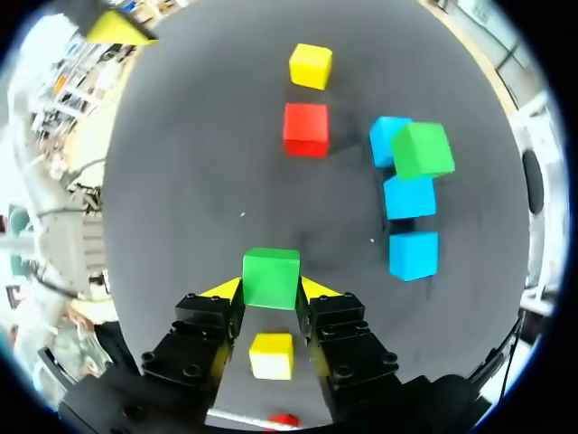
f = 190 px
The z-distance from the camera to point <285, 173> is 15 centimetres.
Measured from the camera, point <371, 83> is 14 centimetres away.
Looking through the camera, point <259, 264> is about 10 centimetres away.
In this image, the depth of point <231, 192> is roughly 15 centimetres.
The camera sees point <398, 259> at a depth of 11 centimetres.
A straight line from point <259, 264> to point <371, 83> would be 19 centimetres long.
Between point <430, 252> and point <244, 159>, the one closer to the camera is point <430, 252>.
